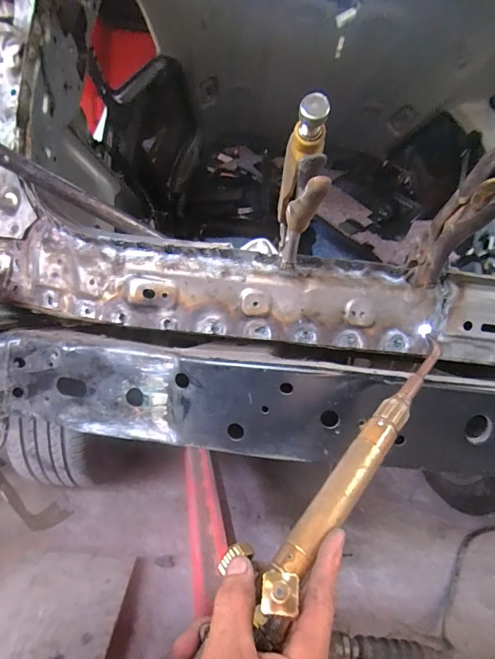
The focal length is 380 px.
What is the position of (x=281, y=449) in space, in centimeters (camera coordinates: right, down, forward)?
(3.8, 13.3, 42.0)

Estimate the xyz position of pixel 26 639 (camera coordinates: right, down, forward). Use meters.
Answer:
(-0.445, 0.624, 0.763)

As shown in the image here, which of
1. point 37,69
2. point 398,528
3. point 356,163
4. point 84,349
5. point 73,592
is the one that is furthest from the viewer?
point 356,163

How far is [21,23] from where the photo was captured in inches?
23.62

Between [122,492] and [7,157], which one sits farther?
[122,492]

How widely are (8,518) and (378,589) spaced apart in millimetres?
1050

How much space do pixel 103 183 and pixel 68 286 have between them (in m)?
0.552

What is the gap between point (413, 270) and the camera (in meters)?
0.425

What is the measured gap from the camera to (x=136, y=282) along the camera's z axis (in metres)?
0.454

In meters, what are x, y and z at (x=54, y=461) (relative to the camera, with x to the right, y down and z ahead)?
(-0.559, 0.384, 1.101)

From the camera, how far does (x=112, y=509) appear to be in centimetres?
121.4

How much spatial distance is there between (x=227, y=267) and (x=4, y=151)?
31.2 cm

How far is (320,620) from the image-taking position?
22.1 centimetres

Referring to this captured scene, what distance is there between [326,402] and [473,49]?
1843mm

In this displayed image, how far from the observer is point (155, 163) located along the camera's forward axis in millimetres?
2311

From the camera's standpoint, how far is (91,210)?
527 millimetres

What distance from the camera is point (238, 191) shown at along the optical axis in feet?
6.089

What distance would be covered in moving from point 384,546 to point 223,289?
44.34 inches

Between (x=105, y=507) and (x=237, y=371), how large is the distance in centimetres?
105.4

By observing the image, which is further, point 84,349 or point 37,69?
point 37,69

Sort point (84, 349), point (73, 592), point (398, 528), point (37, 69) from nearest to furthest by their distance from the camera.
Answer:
point (84, 349) → point (37, 69) → point (73, 592) → point (398, 528)

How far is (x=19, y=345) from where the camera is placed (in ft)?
1.577
